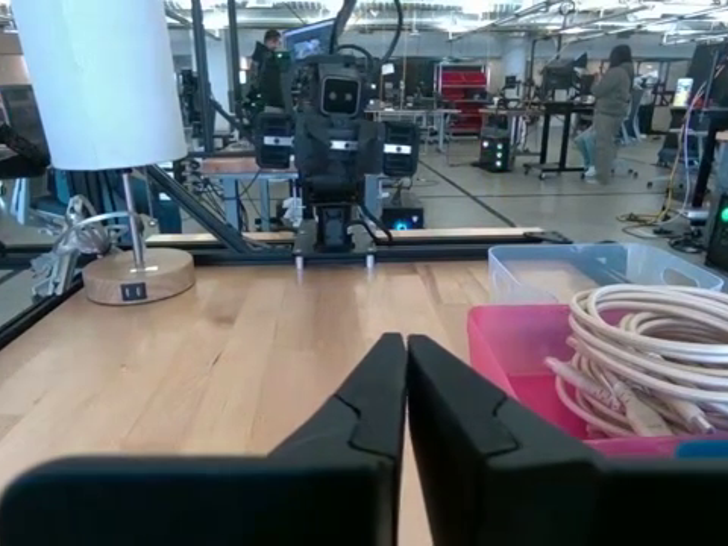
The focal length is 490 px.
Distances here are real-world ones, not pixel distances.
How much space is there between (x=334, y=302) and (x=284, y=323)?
8.1 cm

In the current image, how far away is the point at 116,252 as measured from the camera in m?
0.710

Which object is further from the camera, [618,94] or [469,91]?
[469,91]

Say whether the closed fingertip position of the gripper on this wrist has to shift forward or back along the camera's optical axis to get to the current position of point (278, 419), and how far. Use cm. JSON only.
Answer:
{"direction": "forward", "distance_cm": 28.6}

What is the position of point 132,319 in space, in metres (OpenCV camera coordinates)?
(-0.270, 0.054, 0.573)

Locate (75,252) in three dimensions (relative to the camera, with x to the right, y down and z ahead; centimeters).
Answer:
(-39.7, -2.8, 67.1)

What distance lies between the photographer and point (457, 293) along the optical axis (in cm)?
64.4

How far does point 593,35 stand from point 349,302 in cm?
555.2

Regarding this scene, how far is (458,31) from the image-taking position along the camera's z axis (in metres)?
5.102

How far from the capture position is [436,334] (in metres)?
0.536

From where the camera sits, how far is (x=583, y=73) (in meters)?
5.060

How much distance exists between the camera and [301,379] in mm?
451

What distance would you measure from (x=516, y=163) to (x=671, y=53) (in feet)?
6.028

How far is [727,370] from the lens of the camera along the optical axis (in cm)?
29.4

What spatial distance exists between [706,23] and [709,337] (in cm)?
600.7

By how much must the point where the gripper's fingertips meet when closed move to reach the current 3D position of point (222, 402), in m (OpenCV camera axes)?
(-0.130, 0.092, 0.308)

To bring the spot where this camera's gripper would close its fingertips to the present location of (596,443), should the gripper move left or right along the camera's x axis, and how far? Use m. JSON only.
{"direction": "right", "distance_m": 0.120}

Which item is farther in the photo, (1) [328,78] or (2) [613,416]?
(1) [328,78]

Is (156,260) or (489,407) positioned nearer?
(489,407)

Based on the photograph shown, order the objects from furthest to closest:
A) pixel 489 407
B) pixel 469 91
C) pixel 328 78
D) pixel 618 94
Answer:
pixel 469 91 → pixel 618 94 → pixel 328 78 → pixel 489 407

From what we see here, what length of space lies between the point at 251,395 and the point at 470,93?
547.3 cm

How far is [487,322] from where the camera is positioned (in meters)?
0.440

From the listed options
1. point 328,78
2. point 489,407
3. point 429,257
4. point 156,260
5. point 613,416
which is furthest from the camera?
point 429,257

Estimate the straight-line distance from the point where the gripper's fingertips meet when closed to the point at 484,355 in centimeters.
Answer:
29.5

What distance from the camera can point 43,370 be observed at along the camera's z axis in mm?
468

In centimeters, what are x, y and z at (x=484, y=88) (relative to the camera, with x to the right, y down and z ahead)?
(130.2, -198.9, 530.2)

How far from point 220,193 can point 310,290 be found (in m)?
1.493
